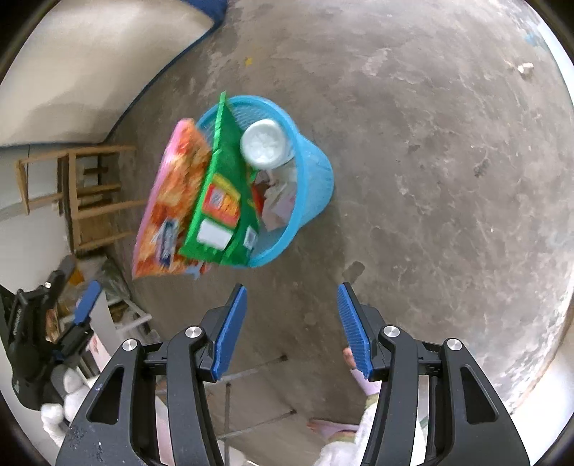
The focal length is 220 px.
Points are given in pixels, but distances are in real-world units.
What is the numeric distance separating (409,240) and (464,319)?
8.51 inches

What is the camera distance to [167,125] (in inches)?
24.81

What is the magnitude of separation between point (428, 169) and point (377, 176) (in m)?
0.093

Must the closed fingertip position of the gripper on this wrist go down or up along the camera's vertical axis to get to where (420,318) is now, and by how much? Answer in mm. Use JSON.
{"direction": "down", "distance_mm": 132}

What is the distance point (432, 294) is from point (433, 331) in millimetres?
89

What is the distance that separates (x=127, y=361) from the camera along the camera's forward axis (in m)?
0.055

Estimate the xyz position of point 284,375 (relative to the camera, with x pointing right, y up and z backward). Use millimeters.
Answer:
(-27, -432, -582)

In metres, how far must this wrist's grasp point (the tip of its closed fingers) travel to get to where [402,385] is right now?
0.087

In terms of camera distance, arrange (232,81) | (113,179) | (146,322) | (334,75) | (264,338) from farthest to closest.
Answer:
(146,322), (113,179), (264,338), (232,81), (334,75)

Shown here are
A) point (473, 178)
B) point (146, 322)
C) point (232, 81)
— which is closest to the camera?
point (473, 178)

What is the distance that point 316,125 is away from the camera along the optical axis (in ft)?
1.279

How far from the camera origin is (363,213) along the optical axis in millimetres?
389

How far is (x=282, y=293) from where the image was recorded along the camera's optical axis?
0.517 meters

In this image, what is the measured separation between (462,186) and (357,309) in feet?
1.126

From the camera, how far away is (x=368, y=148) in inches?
13.97

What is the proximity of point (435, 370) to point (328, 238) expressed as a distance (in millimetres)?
377

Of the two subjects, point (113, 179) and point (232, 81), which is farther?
point (113, 179)

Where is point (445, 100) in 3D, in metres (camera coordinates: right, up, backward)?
(0.263, 0.233, -0.259)

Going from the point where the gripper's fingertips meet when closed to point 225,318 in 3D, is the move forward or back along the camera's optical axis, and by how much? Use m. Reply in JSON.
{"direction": "back", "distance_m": 0.038}

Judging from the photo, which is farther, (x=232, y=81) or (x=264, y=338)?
(x=264, y=338)

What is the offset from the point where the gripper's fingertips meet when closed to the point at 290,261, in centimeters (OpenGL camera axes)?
(-0.7, -2.0, -35.8)

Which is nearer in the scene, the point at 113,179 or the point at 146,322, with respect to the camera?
the point at 113,179

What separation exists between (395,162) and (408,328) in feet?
1.086

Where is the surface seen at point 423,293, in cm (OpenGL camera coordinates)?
(25.2, -11.1, -36.1)

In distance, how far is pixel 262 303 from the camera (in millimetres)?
555

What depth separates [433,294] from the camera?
0.351 meters

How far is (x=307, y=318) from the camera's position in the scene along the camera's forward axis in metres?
0.499
